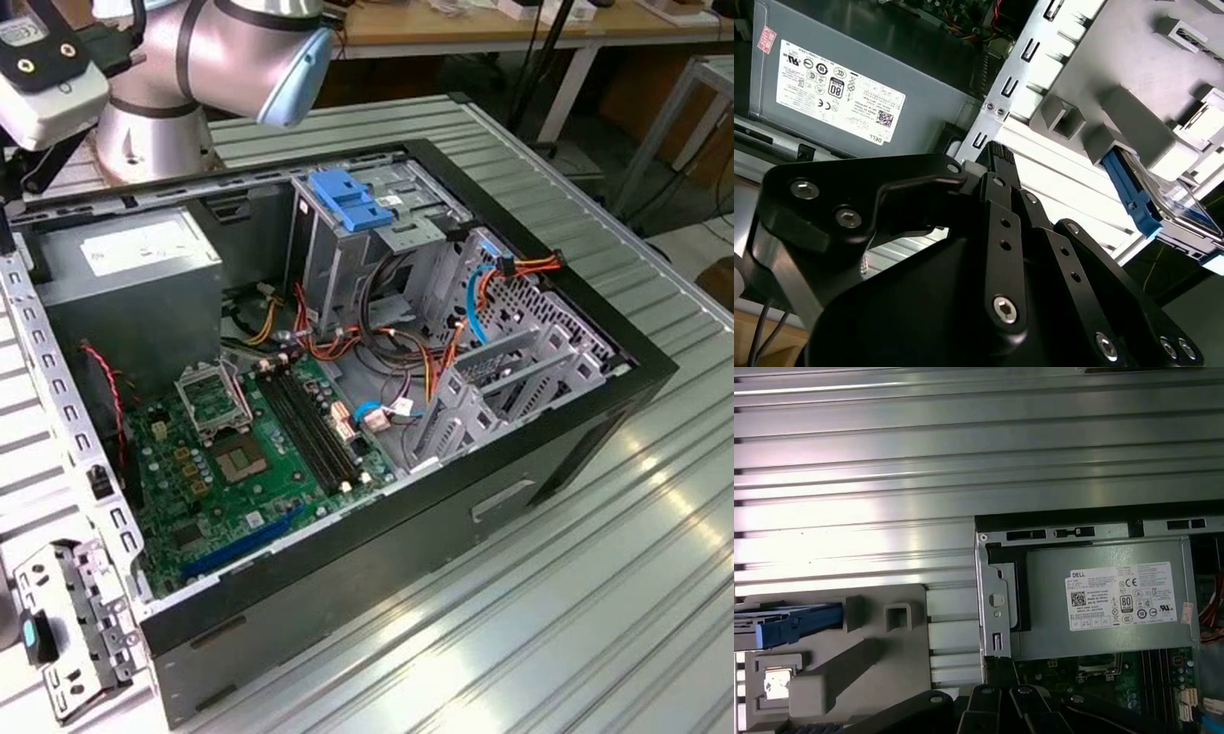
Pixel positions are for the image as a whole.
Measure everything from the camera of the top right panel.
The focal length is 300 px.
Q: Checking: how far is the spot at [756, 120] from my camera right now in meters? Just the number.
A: 0.203
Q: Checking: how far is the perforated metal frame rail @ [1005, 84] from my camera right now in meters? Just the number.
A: 0.169
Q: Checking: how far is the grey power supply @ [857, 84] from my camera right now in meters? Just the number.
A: 0.189
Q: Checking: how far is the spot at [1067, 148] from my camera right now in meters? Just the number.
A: 0.376
